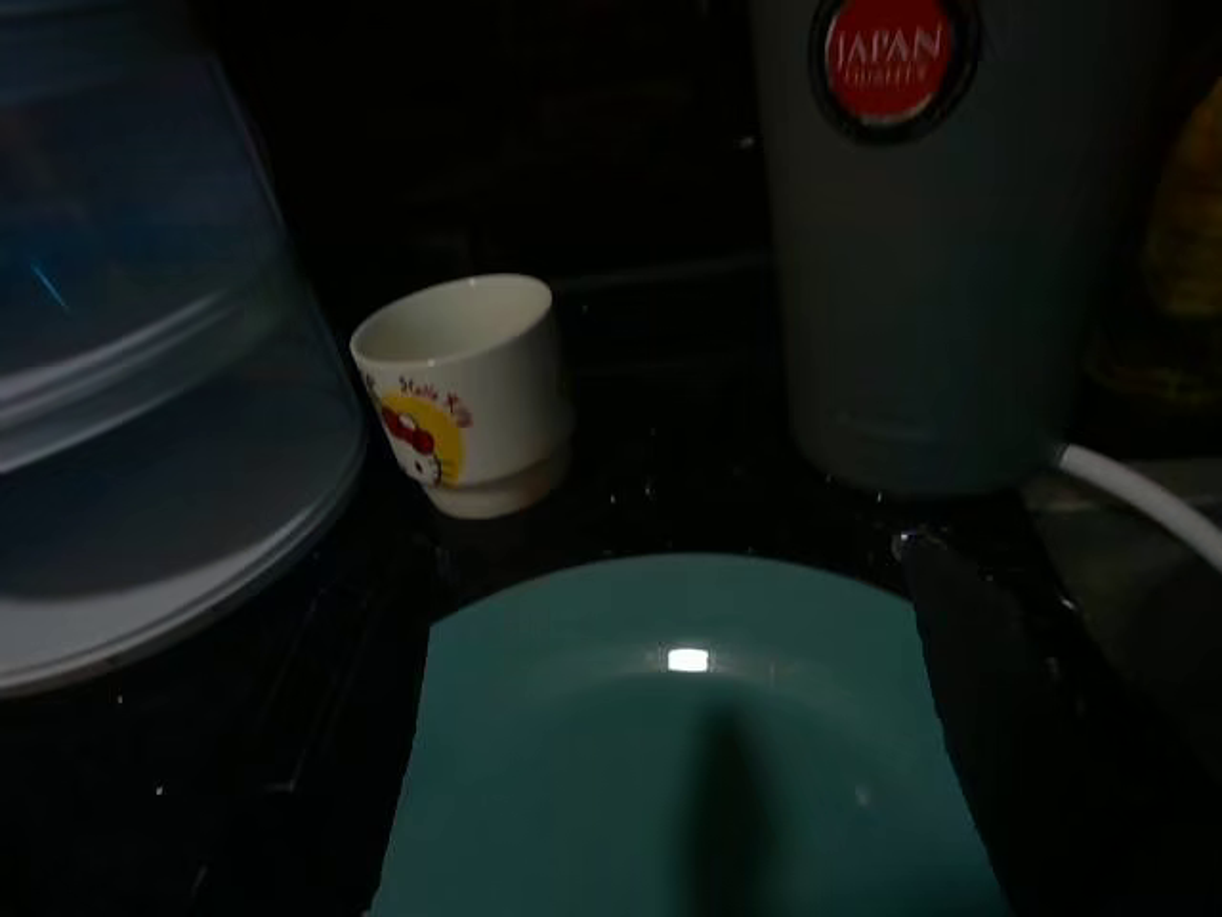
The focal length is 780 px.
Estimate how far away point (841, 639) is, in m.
0.219
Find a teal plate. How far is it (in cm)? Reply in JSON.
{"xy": [592, 778], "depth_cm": 21.4}
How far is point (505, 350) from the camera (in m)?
0.309
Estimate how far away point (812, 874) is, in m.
0.182
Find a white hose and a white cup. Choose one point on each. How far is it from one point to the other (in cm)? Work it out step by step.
White hose: at (1079, 463), depth ≈ 31.2 cm
White cup: at (461, 358), depth ≈ 30.4 cm
Gap across the image ≈ 25.2 cm
Depth gap = 31.2 - 30.4 = 0.8 cm
Straight-line distance = √(gap across the image² + depth gap²) = √(25.2² + 0.8²) = 25.2 cm
